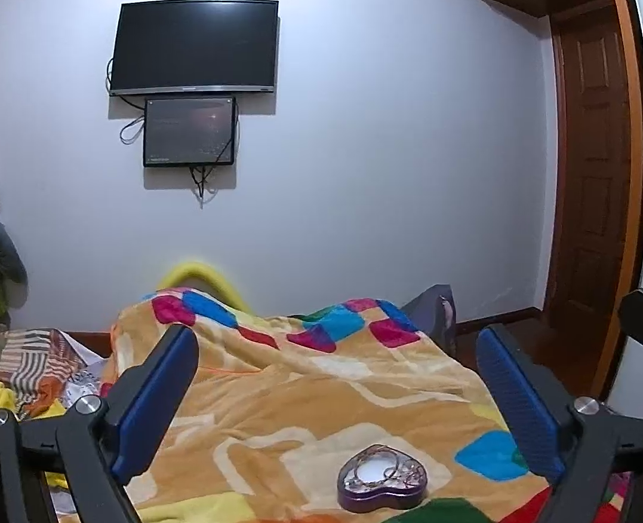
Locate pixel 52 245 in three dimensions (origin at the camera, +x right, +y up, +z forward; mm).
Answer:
(-1250, 42, 1374)

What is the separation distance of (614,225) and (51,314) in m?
2.93

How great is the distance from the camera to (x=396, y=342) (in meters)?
0.91

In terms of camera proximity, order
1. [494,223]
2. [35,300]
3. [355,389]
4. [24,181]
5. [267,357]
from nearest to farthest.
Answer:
[355,389], [267,357], [24,181], [35,300], [494,223]

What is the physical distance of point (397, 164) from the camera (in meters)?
1.71

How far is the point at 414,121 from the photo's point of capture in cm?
168.1

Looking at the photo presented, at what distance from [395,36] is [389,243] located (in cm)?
105.0

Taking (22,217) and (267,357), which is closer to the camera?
(267,357)

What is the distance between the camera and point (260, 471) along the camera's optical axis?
1.312 feet

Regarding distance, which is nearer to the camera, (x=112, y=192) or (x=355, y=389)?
(x=355, y=389)

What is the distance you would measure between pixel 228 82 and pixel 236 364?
116.3cm

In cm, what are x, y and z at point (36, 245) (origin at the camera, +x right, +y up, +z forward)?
(-134.5, 3.6, 134.9)

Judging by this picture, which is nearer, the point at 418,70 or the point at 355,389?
the point at 355,389

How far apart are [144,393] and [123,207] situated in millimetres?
1595

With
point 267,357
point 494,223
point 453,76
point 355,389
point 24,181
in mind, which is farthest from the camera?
point 494,223

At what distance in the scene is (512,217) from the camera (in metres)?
1.98

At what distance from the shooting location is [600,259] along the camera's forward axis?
1.62m

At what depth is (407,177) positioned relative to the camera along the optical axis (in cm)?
174.2

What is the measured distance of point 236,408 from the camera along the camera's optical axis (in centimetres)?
52.8

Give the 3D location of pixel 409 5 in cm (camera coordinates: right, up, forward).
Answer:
(45.0, 131.5, 152.3)

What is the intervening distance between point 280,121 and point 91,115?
0.88 meters

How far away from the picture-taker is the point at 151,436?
0.294ft

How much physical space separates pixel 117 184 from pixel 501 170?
6.555ft
